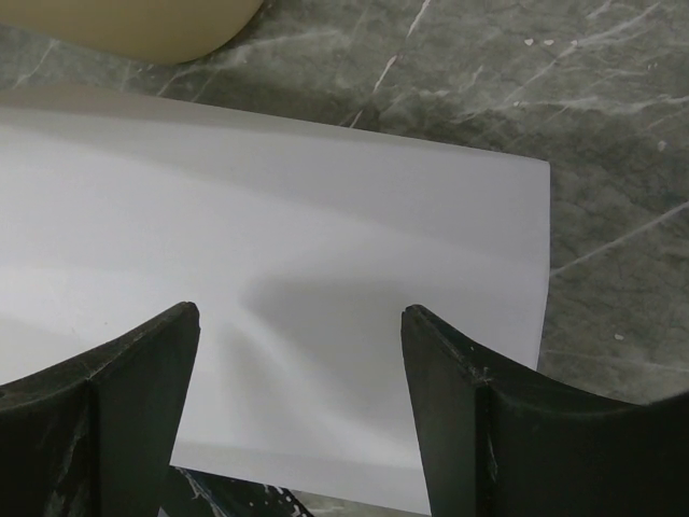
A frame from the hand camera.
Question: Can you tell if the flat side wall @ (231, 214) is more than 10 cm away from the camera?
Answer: yep

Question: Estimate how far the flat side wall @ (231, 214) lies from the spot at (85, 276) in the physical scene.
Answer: 6.7 cm

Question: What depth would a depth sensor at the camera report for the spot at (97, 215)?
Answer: 19.4 cm

